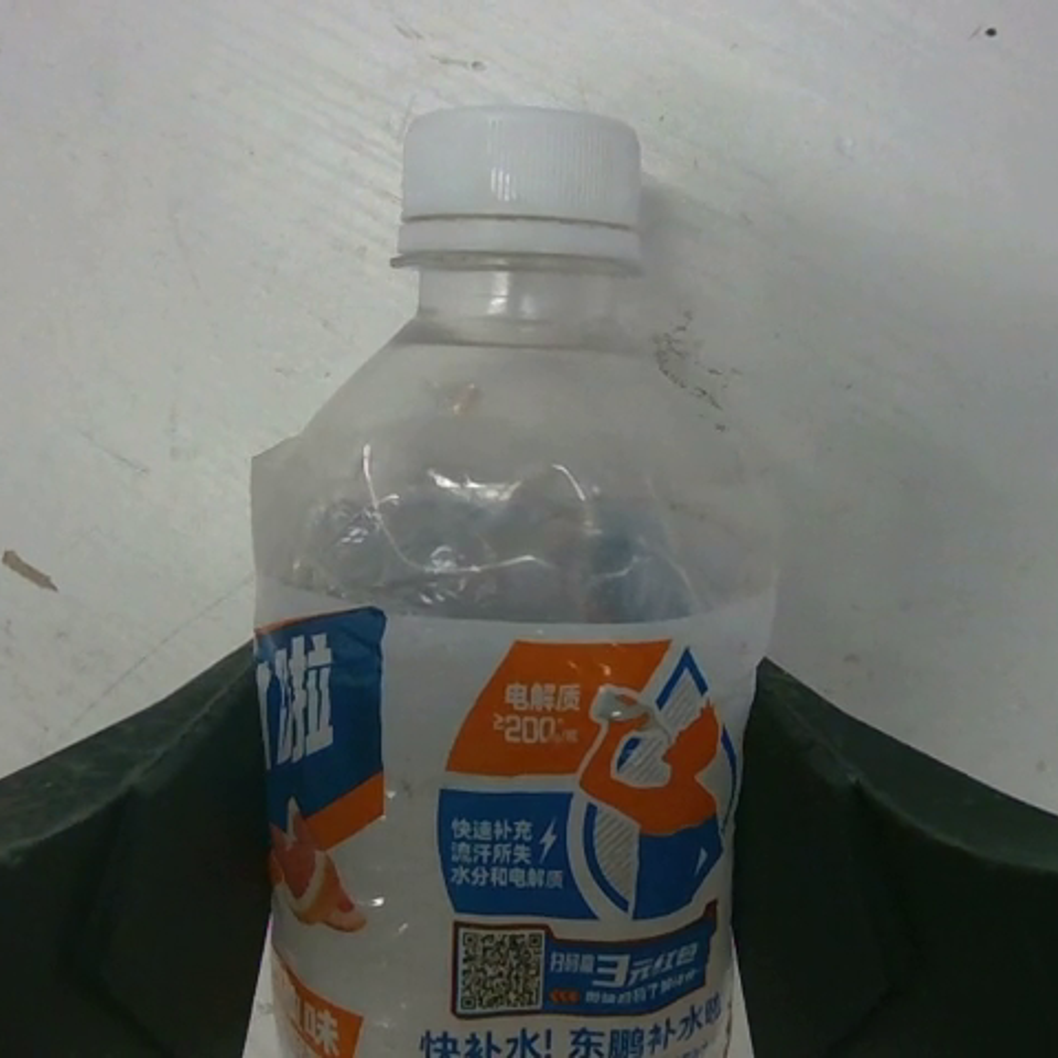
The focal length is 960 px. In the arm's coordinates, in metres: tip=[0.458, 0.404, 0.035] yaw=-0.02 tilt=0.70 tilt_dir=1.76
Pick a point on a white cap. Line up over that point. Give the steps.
White cap: pixel (523, 175)
Spot straight below the gripper: (500, 645)
Error right in the picture: about 0.008 m
Error up in the picture: about 0.065 m
Picture right, in the arm's axes = (cos(yaw), sin(yaw)) = (cos(-0.02), sin(-0.02)) = (1.000, -0.020)
Picture up, in the arm's axes = (-sin(yaw), cos(yaw)) = (0.020, 1.000)
Move = error right * picture right + error up * picture up = 0.008 * (1.000, -0.020) + 0.065 * (0.020, 1.000) = (0.009, 0.065) m
New position = tip + move = (0.458, 0.404) + (0.009, 0.065) = (0.467, 0.469) m
Distance to move = sqrt(0.009^2 + 0.065^2) = 0.066 m
Lined up before moving (within 0.02 m)? 0.066 >= 0.02, so no
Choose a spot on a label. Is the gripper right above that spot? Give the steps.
Label: pixel (503, 759)
Spot straight below the gripper: (500, 645)
Error right in the picture: about 0.009 m
Error up in the picture: about 0.004 m
Picture right, in the arm's axes = (cos(yaw), sin(yaw)) = (cos(-0.02), sin(-0.02)) = (1.000, -0.020)
Picture up, in the arm's axes = (-sin(yaw), cos(yaw)) = (0.020, 1.000)
Move = error right * picture right + error up * picture up = 0.009 * (1.000, -0.020) + 0.004 * (0.020, 1.000) = (0.009, 0.004) m
New position = tip + move = (0.458, 0.404) + (0.009, 0.004) = (0.467, 0.408) m
Distance to move = sqrt(0.009^2 + 0.004^2) = 0.010 m
Lined up (within 0.02 m)? 0.010 < 0.02, so yes
